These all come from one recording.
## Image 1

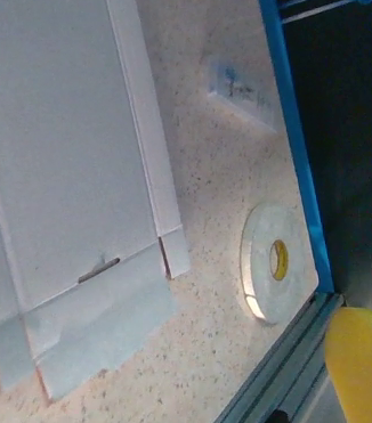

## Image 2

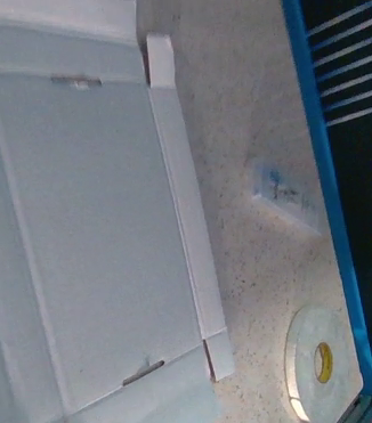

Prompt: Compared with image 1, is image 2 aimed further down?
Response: no

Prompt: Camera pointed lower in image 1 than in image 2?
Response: yes

